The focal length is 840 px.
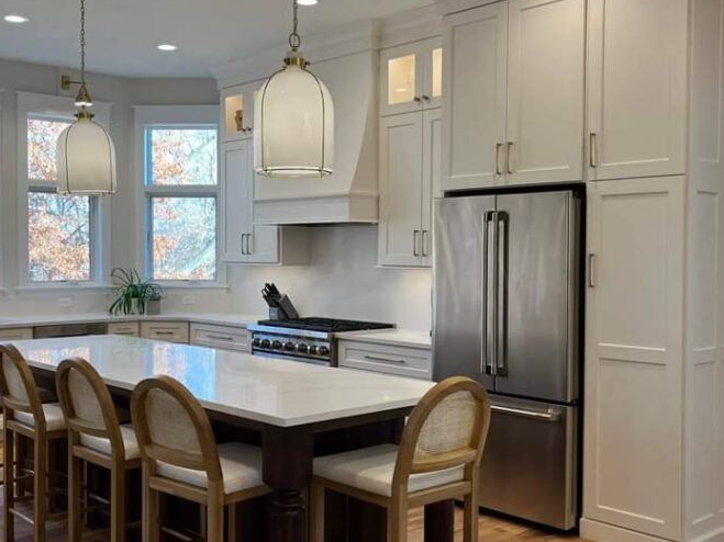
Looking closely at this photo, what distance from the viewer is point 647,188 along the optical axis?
3.86m

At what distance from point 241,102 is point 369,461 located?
420cm

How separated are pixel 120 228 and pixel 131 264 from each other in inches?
12.6

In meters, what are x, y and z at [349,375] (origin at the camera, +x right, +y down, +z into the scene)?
(-0.05, 0.44, 3.51)

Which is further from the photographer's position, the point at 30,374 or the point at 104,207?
the point at 104,207

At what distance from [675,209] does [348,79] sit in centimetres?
249

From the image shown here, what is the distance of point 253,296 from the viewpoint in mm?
6890

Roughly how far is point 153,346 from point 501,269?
1.89 m

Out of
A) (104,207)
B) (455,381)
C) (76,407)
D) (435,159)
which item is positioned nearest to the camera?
(455,381)

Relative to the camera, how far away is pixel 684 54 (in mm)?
3723

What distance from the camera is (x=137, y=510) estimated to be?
3.98m

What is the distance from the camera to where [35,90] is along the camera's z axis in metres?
6.48

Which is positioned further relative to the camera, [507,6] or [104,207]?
[104,207]

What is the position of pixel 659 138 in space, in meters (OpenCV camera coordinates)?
(1.32, -0.59, 3.81)

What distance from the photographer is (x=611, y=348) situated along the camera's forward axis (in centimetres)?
401

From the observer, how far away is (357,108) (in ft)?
17.9

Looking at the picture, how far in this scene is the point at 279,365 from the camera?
382 centimetres

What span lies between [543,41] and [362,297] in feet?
7.99

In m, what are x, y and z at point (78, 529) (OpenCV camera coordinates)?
(-1.16, 1.06, 3.37)

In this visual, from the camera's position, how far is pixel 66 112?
21.8ft

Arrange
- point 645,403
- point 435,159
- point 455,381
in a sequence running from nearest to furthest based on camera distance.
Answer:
1. point 455,381
2. point 645,403
3. point 435,159

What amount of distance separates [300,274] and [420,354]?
1.87 meters

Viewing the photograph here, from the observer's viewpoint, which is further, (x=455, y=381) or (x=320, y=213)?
(x=320, y=213)
